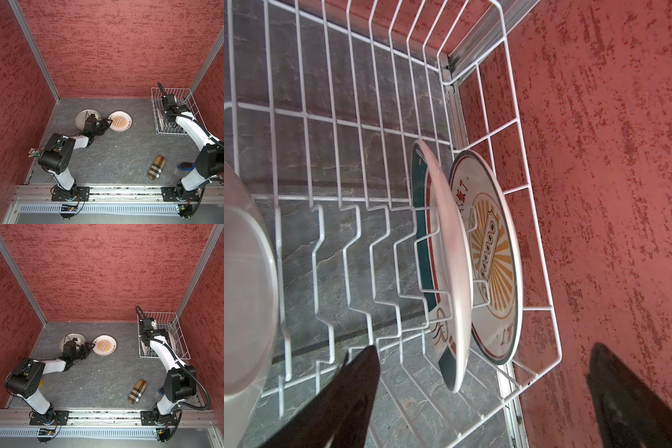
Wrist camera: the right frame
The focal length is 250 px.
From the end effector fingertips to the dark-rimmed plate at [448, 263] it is 5.5 cm.
